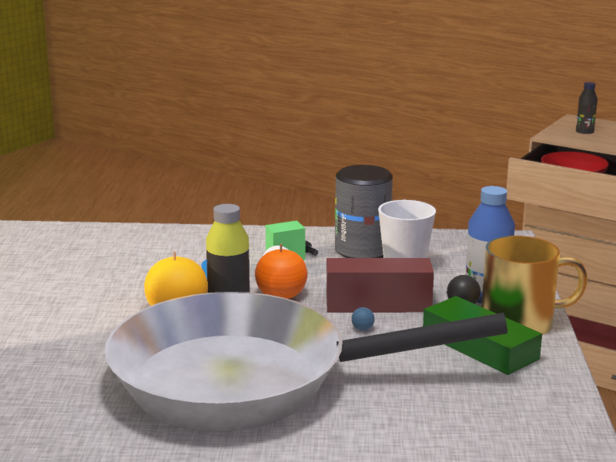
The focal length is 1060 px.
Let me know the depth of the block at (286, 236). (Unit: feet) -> 4.5 ft
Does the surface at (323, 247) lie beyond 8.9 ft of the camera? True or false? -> false
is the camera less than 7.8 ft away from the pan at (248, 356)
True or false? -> true
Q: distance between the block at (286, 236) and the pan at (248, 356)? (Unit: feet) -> 0.9 ft
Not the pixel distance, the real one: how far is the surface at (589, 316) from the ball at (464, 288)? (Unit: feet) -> 5.8 ft
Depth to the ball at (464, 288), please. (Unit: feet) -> 4.1 ft
